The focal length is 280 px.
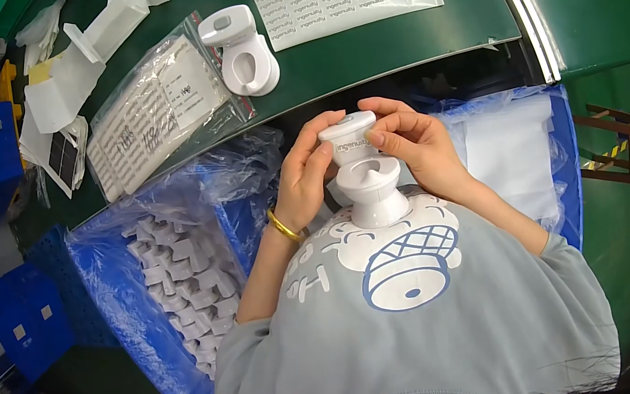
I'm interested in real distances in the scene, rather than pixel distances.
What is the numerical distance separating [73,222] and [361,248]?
0.663 metres

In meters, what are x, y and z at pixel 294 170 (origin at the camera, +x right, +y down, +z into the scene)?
(-0.021, -0.027, 0.298)

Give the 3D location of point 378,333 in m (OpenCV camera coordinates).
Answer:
(0.050, 0.107, 0.201)

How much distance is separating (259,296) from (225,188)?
17.4 cm

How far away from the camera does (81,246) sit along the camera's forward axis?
56.5 centimetres

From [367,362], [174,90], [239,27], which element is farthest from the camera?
[174,90]

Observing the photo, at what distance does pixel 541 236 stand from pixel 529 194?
2.255 feet

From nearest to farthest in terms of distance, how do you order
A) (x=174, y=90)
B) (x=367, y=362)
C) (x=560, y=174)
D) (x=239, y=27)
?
(x=367, y=362), (x=239, y=27), (x=174, y=90), (x=560, y=174)

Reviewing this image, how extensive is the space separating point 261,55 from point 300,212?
0.639 ft

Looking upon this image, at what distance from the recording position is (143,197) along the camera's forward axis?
0.434 m

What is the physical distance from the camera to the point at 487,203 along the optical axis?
0.896 feet

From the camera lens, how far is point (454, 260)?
0.215 meters

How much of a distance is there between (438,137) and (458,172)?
42mm

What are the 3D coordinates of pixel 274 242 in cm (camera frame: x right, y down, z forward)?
(-4.7, 5.3, 32.5)

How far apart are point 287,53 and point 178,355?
0.890 metres

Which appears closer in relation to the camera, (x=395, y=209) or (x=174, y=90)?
(x=395, y=209)

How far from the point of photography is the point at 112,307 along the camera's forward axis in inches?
23.19

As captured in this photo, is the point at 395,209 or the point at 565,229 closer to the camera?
the point at 395,209

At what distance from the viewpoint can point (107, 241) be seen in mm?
614

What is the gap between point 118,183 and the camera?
0.422 meters

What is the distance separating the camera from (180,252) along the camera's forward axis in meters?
0.717

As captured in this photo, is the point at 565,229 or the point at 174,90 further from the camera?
the point at 565,229

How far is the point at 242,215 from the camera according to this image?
470 millimetres
